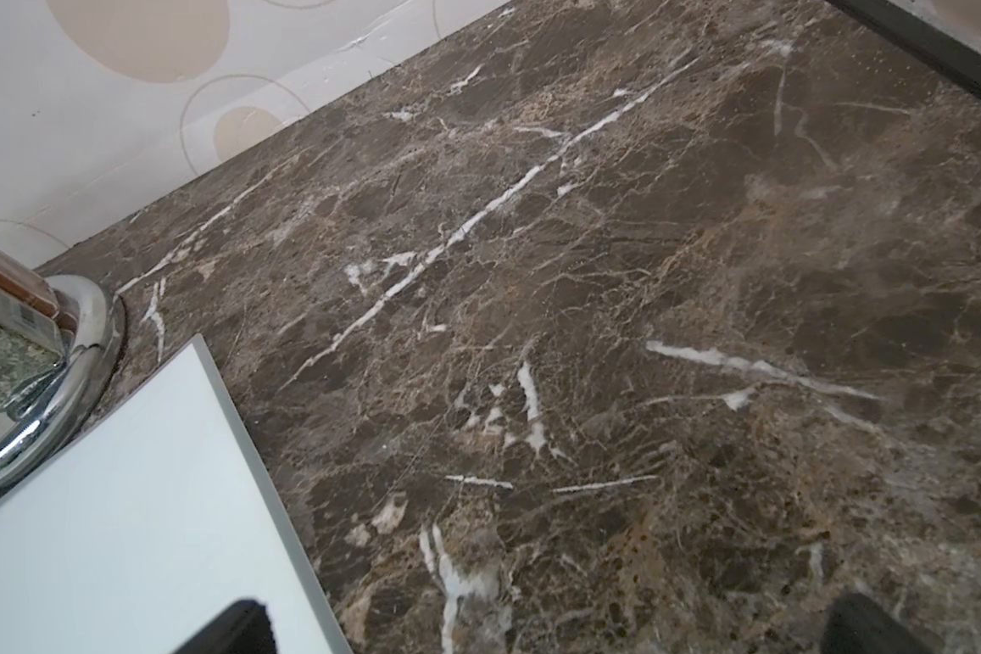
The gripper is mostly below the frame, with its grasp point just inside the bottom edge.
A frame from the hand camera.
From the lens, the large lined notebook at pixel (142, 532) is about 26 centimeters away.
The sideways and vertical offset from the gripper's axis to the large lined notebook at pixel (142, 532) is 19 centimeters left and 12 centimeters down.
